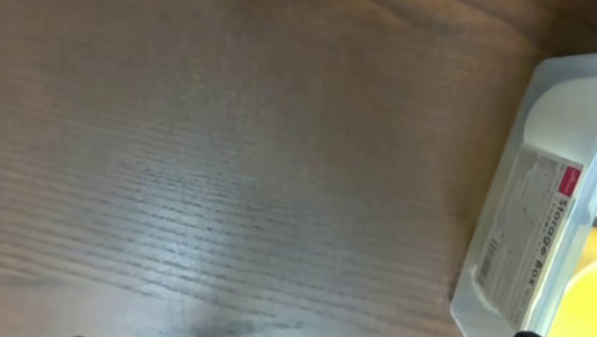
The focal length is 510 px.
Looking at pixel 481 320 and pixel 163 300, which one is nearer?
pixel 481 320

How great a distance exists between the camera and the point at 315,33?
0.27 meters

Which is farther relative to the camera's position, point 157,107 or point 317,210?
point 317,210

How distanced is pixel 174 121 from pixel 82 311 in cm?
12.5

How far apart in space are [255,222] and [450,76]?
13.5cm

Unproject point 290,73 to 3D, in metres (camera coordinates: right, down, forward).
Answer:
(-0.004, -0.050, 0.270)

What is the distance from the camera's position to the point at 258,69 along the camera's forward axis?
0.27m

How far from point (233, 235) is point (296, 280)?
0.05 m

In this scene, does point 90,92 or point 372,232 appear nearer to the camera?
point 90,92

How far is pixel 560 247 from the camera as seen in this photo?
20.3 cm

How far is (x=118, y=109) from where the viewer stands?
266mm

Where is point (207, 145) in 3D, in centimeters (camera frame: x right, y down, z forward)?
(-5.0, -1.3, 27.5)

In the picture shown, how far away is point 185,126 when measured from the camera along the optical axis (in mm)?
271

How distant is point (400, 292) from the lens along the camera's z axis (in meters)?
0.31

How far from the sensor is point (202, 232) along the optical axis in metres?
0.29

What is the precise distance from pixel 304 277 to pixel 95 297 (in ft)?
0.40

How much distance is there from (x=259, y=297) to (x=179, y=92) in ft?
0.42

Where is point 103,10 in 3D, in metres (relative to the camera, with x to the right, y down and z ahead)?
(-0.099, -0.080, 0.254)

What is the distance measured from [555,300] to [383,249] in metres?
0.11

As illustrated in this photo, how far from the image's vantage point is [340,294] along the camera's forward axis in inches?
11.90

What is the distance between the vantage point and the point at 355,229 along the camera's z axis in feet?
0.96
